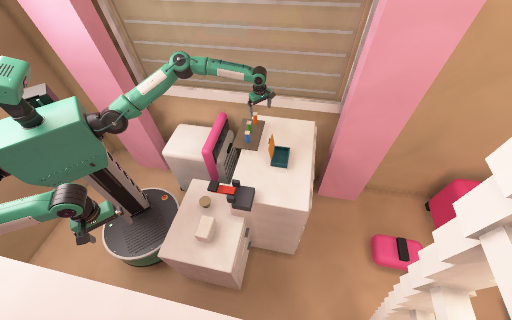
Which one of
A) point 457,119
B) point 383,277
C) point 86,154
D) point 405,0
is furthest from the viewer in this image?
point 383,277

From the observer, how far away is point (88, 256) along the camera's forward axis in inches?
71.39

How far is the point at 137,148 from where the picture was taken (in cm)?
206.2

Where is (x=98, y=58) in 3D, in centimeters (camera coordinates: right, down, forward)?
(-95.6, -61.6, 136.2)

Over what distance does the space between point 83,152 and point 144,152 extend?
3.810ft

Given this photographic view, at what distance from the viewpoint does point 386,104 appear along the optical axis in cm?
119.9

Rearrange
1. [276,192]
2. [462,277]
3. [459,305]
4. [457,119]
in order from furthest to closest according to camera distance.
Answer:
[457,119] → [276,192] → [459,305] → [462,277]

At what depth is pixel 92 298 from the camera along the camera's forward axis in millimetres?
138

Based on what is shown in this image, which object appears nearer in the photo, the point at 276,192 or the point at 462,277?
the point at 462,277

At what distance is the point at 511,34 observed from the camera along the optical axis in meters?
1.02

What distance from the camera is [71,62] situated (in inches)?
56.33

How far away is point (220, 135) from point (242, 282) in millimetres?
1099

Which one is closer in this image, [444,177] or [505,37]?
[505,37]

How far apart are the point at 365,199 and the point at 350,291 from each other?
2.613 ft

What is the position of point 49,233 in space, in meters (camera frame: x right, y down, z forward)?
(-1.779, 0.633, 1.932)

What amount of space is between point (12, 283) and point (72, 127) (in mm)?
947

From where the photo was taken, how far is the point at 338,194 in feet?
6.42

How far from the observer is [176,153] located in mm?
1703

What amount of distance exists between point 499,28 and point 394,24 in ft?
1.78

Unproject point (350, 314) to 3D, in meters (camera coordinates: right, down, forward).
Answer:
(0.638, 1.044, 1.516)

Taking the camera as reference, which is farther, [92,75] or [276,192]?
[92,75]

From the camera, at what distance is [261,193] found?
48.37 inches

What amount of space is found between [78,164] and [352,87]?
4.599 ft
